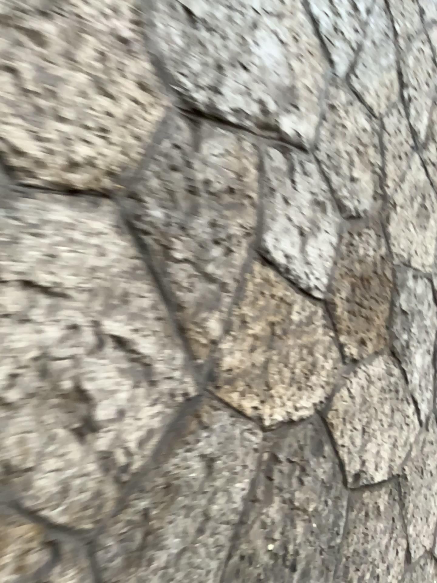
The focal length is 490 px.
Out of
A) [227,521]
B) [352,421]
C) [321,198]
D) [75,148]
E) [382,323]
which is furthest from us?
[382,323]

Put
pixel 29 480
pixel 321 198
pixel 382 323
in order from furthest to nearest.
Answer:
1. pixel 382 323
2. pixel 321 198
3. pixel 29 480

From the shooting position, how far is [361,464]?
4.58ft

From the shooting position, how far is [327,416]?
1270 millimetres

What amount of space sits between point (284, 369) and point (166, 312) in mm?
377

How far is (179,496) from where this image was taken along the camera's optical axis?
873 mm

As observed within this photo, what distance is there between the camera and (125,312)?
0.79 meters

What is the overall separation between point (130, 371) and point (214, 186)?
382 mm

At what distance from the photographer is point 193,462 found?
89 centimetres

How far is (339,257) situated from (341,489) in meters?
0.62

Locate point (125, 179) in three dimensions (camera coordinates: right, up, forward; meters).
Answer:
(-0.15, 0.17, 0.79)

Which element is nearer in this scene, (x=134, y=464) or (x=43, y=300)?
(x=43, y=300)

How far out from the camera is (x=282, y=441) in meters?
1.12

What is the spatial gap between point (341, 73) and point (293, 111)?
0.29 m

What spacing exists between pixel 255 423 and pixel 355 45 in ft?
3.51

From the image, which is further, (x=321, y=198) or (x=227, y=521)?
(x=321, y=198)

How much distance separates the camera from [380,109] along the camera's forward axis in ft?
4.84

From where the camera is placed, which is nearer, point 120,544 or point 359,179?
point 120,544

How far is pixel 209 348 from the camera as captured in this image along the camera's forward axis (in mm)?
927

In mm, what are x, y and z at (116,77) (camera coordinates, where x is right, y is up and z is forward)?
(-161, 330, 776)

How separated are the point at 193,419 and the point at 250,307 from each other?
0.86 feet

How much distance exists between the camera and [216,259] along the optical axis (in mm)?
941

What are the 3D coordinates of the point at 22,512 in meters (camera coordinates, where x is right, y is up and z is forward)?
(-0.26, -0.31, 0.66)
